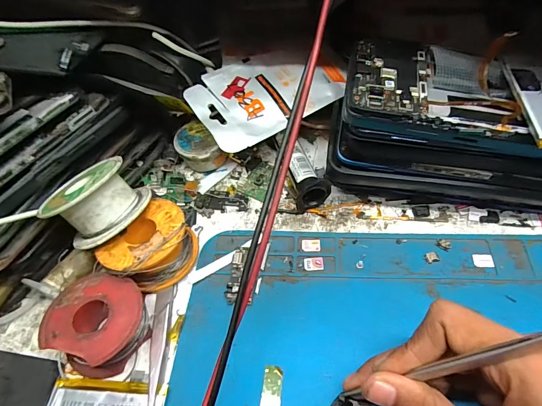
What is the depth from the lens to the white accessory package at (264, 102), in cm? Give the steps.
Edge pixels: (210, 132), (340, 68)
Real size parallel to the image plane ≈ 11.0 cm
Apparent size = √((340 − 210)² + (132 − 68)²) = 145 px
Focal length ≈ 340 px
Distance from the camera = focal length × real size ÷ apparent size = 340 × 11.0 ÷ 145 = 25.8 cm
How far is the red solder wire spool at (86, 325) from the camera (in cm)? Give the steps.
Edge pixels: (39, 325), (148, 325)
Real size parallel to the image plane ≈ 6.2 cm
Apparent size = 148 − 39 = 109 px
Distance from the camera = focal length × real size ÷ apparent size = 340 × 6.2 ÷ 109 = 19.3 cm
